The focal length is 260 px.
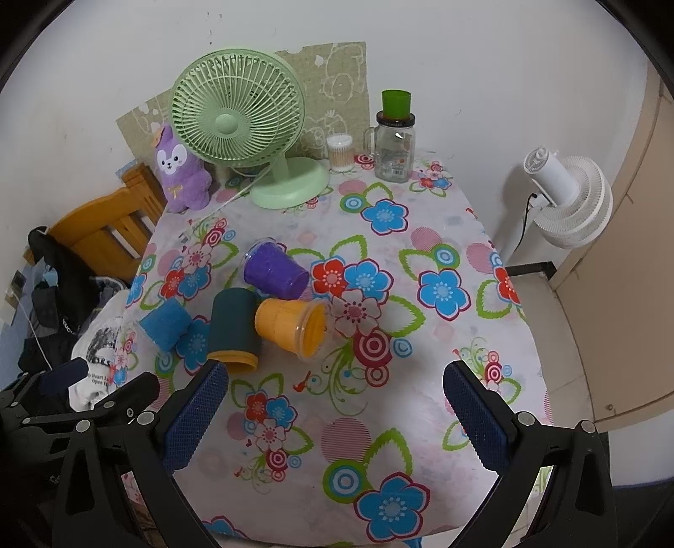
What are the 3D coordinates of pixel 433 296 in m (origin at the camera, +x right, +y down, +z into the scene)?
(0.139, 0.011, 0.350)

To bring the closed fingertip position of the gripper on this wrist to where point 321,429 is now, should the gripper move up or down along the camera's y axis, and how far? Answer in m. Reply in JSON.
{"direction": "down", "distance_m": 0.130}

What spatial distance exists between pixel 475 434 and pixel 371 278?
31.1cm

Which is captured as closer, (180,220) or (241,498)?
(241,498)

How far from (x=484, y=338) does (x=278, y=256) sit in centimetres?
30.4

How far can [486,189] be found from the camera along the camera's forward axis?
0.67 meters

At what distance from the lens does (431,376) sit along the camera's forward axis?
0.29 metres

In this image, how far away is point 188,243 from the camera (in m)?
0.47

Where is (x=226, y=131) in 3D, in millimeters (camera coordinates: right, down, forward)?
(-155, -224, 298)

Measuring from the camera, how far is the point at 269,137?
0.33 metres

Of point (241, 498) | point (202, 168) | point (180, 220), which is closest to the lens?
point (241, 498)

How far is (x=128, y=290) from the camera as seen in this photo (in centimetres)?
63.0

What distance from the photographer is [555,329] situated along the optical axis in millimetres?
975

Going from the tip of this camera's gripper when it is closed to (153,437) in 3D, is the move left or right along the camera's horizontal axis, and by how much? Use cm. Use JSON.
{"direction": "left", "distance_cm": 5.8}

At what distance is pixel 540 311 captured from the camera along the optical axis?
103.6cm

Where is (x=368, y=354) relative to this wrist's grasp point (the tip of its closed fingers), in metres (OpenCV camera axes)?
(0.041, 0.047, 0.189)

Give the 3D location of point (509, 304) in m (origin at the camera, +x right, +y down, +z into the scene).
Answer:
(0.263, 0.024, 0.326)

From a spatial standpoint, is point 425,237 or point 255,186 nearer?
point 425,237

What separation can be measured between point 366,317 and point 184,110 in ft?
1.32

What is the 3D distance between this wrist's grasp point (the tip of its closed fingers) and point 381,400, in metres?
0.19

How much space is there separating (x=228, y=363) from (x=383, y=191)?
0.41m

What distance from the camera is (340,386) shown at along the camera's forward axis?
0.989 ft

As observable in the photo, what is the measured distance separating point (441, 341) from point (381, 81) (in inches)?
20.53

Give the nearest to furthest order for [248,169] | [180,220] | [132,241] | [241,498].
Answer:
[241,498], [180,220], [248,169], [132,241]

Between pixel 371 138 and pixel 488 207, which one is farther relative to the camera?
pixel 488 207

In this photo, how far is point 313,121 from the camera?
1.615ft

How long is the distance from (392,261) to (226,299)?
24.8 centimetres
